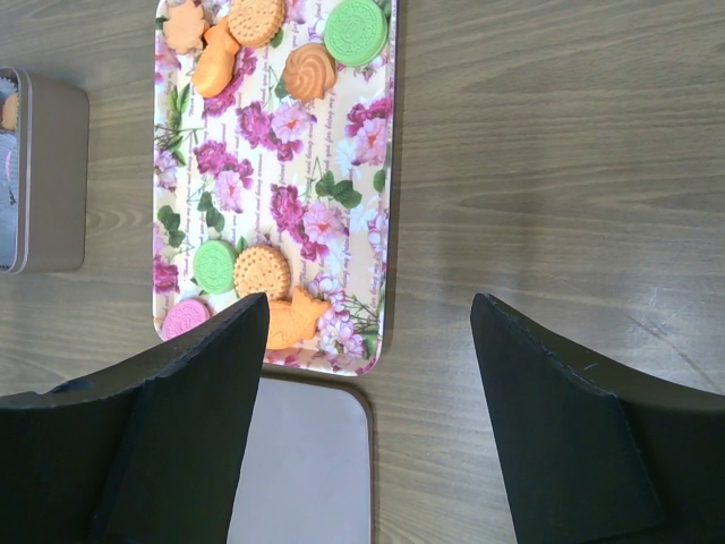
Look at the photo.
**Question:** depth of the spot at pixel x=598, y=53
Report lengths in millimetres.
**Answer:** The spot at pixel x=598, y=53 sits about 253 mm away.

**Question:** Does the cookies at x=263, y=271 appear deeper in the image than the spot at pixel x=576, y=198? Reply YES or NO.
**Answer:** YES

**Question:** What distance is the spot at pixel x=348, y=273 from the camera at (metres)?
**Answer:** Maybe 0.319 m.

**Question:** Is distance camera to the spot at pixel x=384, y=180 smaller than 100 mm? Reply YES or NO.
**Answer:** NO

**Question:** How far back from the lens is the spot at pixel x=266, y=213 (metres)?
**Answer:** I'd estimate 0.343 m.

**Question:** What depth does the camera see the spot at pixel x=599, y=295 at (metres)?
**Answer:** 0.258 m, roughly.

